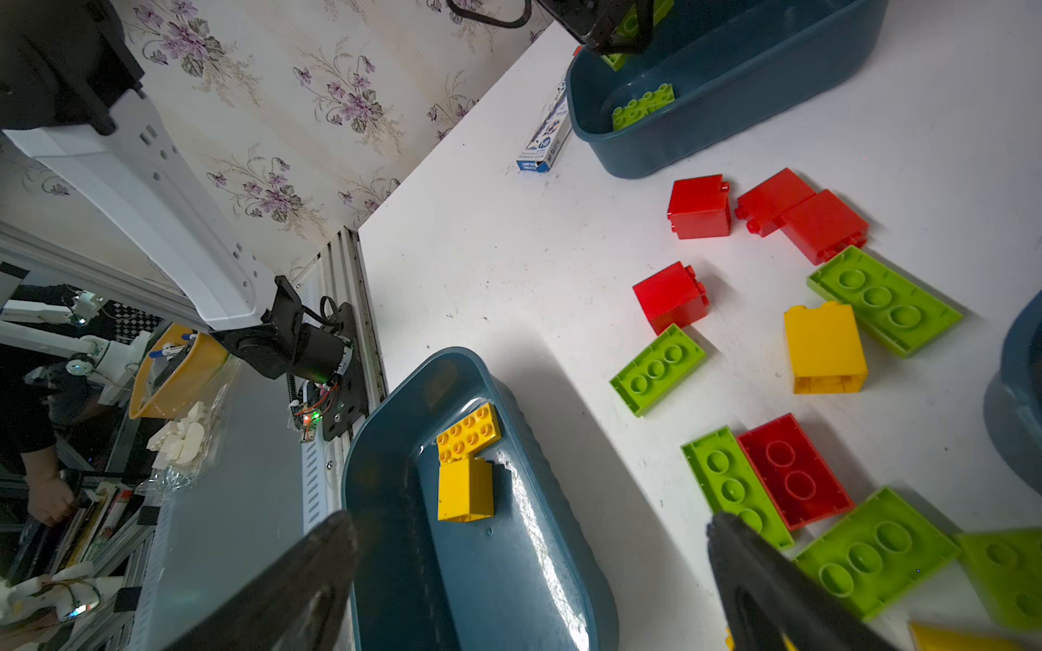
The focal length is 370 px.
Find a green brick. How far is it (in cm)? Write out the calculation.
Position in the image: (898, 313)
Edges: (865, 328), (899, 274)
Apparent span = sqrt((899 - 865)^2 + (328 - 274)^2) = 64 px
Physical span: about 3.8 cm
Distance from the camera = focal length * physical span / apparent span = 370 * 3.8 / 64 = 22.0 cm
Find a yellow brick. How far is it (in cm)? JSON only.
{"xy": [472, 435], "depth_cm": 32.5}
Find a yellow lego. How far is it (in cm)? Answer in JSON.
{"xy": [826, 356], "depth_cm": 19.9}
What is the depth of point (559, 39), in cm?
56.0
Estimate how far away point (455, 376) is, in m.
0.334
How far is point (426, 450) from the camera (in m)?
0.361
